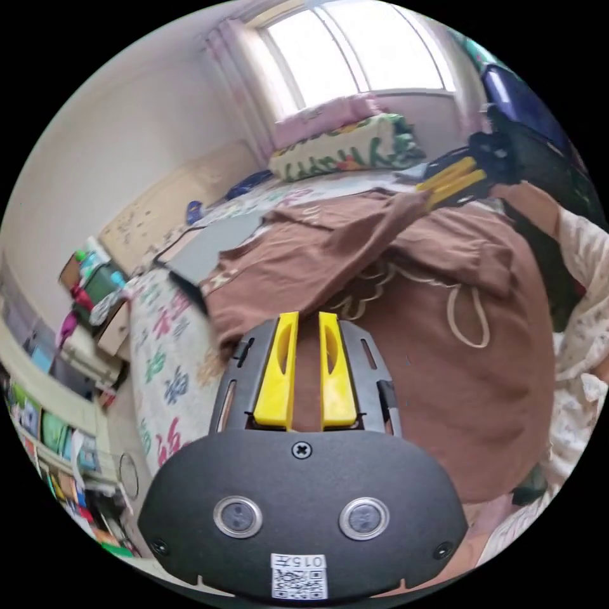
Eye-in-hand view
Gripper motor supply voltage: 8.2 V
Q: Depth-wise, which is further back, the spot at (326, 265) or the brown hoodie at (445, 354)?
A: the spot at (326, 265)
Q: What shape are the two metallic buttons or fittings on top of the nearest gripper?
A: They are round.
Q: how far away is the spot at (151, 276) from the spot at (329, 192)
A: approximately 1587 millimeters
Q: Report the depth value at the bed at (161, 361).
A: approximately 447 millimeters
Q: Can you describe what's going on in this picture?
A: A brown garment is spread out on a bed with a patterned sheet, in a room with a bright window. A black gripper with yellow fingers is in the foreground, and a person on the right is holding another gripper near the garment's sleeve. Folded bedding is stacked by the window, and shelves of assorted items stand on the left.
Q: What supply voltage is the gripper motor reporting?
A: The gripper motor is reporting a supply voltage of 8.2 V.
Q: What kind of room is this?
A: A bedroom
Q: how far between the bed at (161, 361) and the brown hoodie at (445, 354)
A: approximately 733 millimeters
